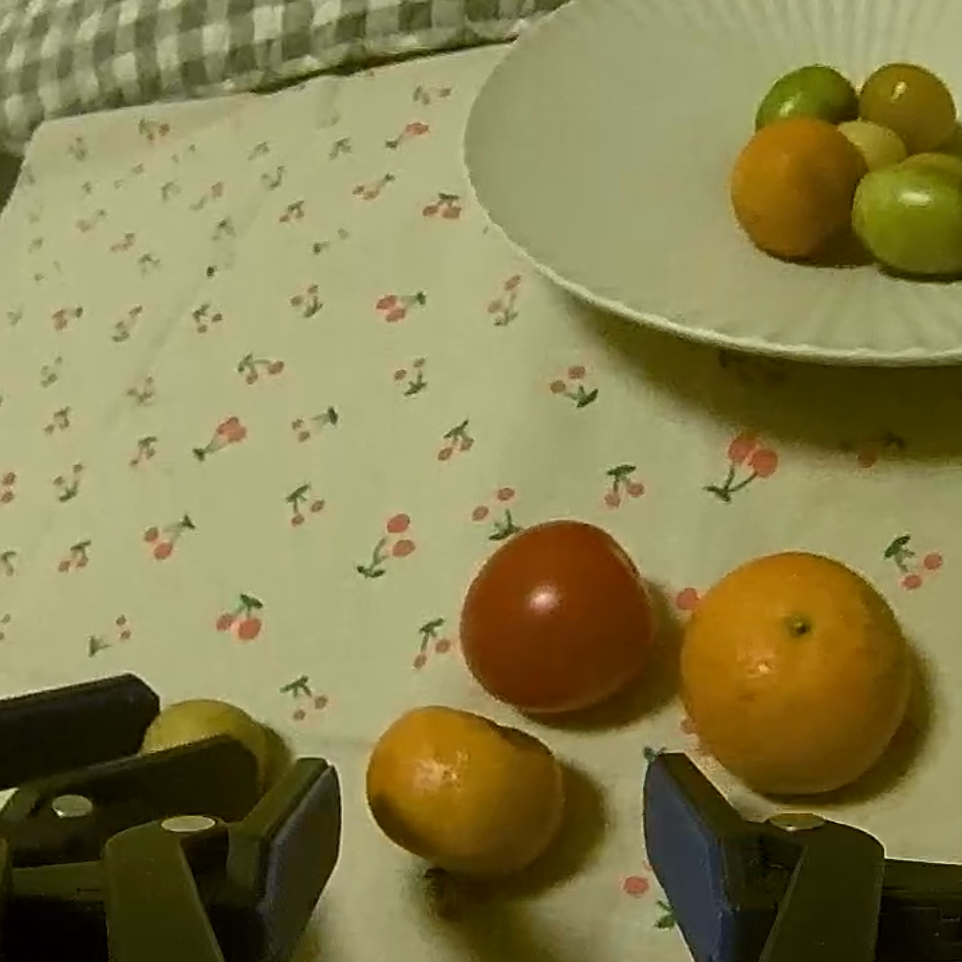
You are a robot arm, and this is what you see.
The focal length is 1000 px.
Q: If the big orange located at (795, 673) is to end up where the tomato located at (560, 615) is now, must it go right or left in the camera view?
[A] right
[B] left
A: [B]
Q: If the robot shifts sideways to the camera's right, does it go toward or away from the big orange located at (795, 673)?
[A] away from
[B] toward
A: [B]
